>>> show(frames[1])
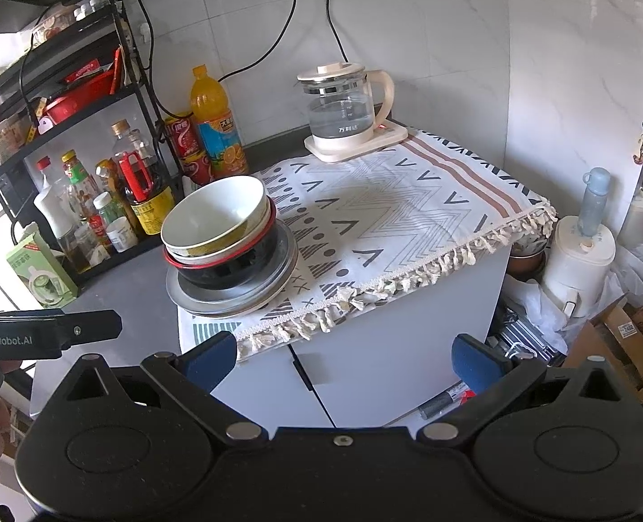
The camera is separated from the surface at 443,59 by 0.845 metres.
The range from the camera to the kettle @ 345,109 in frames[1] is 0.661 metres.
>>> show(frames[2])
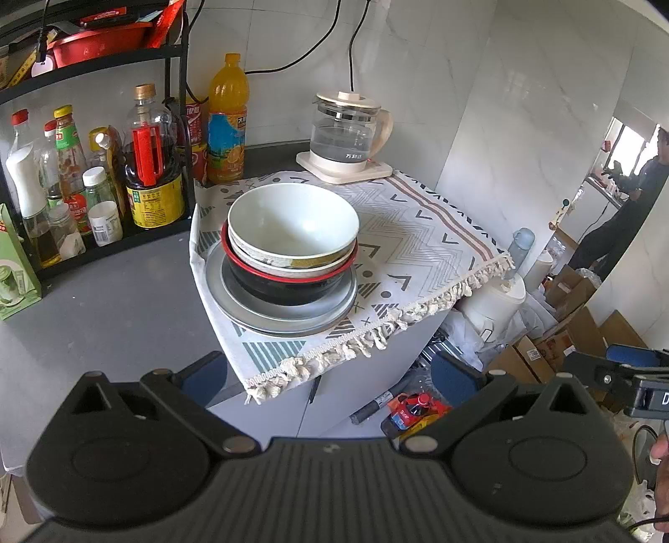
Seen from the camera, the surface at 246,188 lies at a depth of 0.639 metres.
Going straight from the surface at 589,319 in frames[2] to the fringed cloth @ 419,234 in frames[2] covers 0.912 metres.
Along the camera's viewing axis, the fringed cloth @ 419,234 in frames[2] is 0.626 metres out.
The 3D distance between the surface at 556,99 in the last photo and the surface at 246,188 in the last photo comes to 1.131 metres.
